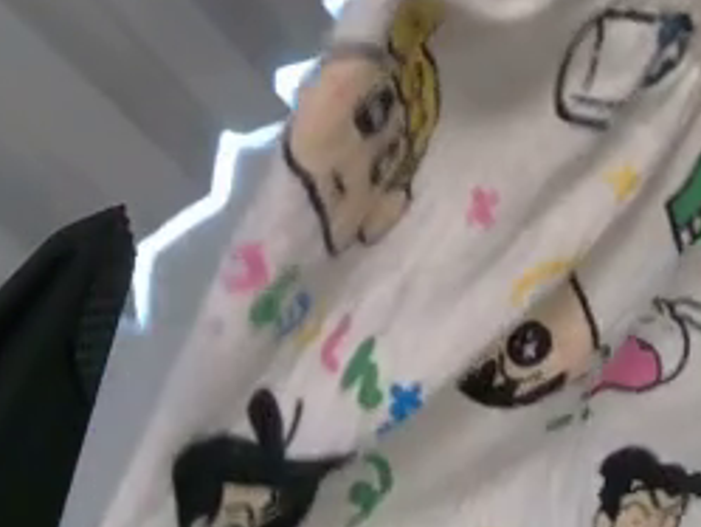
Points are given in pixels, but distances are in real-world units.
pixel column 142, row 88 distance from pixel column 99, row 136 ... 0.3 ft
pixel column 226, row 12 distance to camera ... 4.8 ft
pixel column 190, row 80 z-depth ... 4.9 ft
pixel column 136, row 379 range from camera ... 4.9 ft
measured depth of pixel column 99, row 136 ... 4.6 ft
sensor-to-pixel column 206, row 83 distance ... 5.0 ft
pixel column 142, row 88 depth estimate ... 4.8 ft
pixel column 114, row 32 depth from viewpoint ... 4.5 ft
